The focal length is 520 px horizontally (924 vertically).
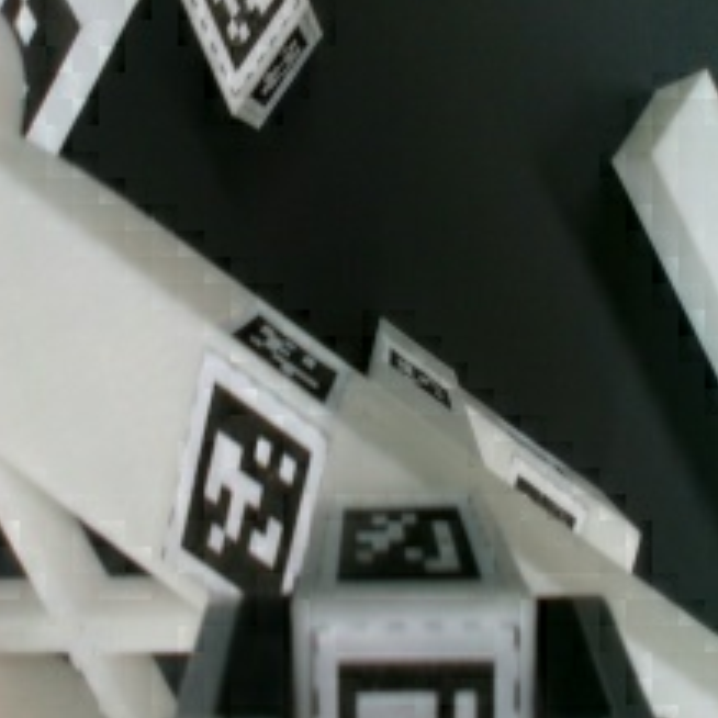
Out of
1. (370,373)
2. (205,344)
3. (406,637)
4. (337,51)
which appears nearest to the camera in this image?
(406,637)

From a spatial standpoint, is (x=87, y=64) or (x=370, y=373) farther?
(x=87, y=64)

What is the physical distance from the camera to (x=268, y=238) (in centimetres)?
19.5

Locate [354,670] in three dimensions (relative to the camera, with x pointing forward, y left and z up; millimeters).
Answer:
(63, 1, -21)

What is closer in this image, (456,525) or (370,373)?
(456,525)

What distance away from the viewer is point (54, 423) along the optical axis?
0.100 metres

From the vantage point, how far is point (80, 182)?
0.112 m

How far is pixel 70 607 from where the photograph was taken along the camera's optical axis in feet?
0.369

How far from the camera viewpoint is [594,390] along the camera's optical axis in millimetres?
192

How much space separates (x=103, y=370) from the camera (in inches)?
3.87

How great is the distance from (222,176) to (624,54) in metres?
0.145

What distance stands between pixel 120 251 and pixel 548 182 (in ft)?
0.476

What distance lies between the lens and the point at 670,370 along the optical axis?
18.9cm

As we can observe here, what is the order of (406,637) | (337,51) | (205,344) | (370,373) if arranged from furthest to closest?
(337,51) → (370,373) → (205,344) → (406,637)

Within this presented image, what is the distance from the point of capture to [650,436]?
0.192 m

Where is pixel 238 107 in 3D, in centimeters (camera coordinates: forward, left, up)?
(16.1, 3.7, 4.4)

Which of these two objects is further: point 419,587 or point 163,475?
point 163,475

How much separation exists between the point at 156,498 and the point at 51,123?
13.9cm

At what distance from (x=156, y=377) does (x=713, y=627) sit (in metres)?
0.207

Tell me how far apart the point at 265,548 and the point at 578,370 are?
13.7 cm

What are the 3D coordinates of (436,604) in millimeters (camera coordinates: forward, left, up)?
(62, -9, -17)

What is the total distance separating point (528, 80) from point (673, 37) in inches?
1.96

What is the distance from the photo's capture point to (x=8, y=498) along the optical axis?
10.9 cm
